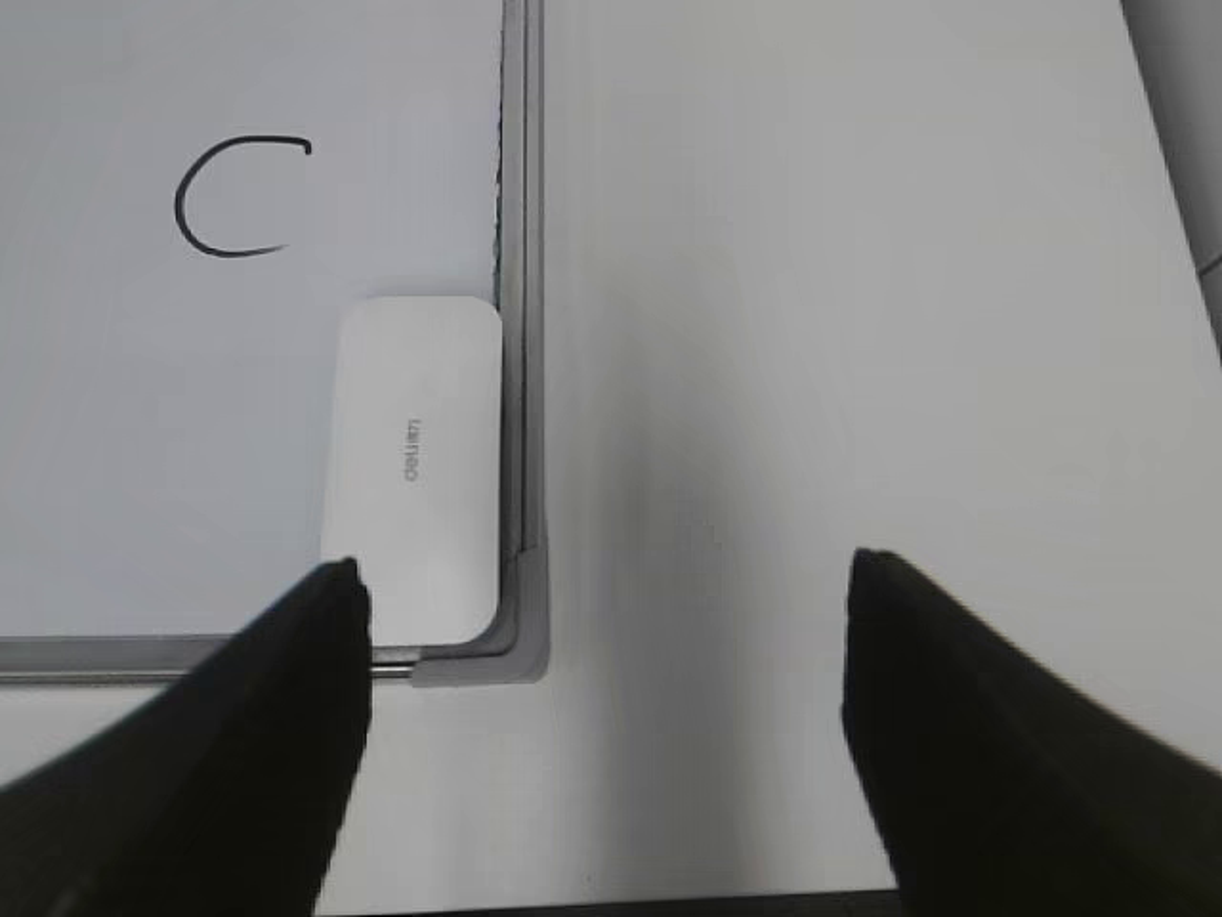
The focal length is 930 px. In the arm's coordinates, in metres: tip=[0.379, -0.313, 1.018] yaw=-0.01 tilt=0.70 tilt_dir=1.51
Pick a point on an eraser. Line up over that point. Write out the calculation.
Eraser: pixel (417, 482)
Where the gripper would land: (564, 663)
Offset right in the image ≈ -0.055 m
Offset up in the image ≈ 0.063 m
Image right, in the arm's axes = (cos(yaw), sin(yaw)) = (cos(-0.01), sin(-0.01)) = (1.000, -0.010)
Image up, in the arm's axes = (-sin(yaw), cos(yaw)) = (0.010, 1.000)
Move = offset right × image right + offset up × image up = -0.055 × (1.000, -0.010) + 0.063 × (0.010, 1.000) = (-0.054, 0.064) m
Target = tip + move = (0.379, -0.313) + (-0.054, 0.064) = (0.325, -0.249) m
Length of the move = √((-0.054)² + 0.064²) = 0.084 m
Lined up before the move (within 0.02 m)? 0.084 ≥ 0.02, so no
